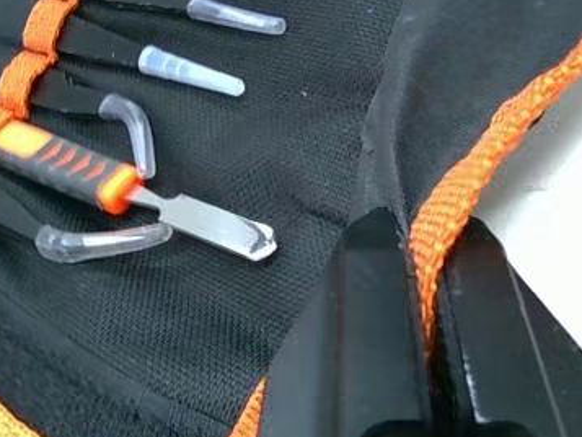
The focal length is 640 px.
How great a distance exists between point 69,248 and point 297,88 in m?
0.05

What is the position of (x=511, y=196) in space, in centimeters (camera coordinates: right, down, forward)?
(4.0, -0.4, 11.4)

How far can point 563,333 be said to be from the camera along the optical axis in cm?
6.6

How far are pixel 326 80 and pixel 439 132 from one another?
1.17 inches

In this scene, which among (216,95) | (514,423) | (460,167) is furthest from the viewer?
(216,95)

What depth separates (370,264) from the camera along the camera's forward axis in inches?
2.82

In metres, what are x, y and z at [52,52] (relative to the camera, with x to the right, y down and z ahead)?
(-0.053, -0.037, 0.144)

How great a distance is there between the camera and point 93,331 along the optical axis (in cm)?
11.5

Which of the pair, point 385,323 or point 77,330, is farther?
point 77,330

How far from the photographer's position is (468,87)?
0.338ft

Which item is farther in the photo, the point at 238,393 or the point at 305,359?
the point at 238,393

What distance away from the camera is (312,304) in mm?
70

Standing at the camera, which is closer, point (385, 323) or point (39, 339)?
point (385, 323)

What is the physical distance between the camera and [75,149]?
12.8cm

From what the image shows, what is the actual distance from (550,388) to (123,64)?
11.0cm

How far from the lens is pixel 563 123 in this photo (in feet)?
0.37

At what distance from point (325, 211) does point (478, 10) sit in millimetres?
45

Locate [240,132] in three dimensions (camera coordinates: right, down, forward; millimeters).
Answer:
(-10, -17, 123)

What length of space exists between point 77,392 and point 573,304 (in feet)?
0.27

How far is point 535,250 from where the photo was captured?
0.11m

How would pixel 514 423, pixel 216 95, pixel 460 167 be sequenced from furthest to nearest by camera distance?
pixel 216 95
pixel 460 167
pixel 514 423

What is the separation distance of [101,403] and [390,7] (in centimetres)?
8.7

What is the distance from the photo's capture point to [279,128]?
0.12m
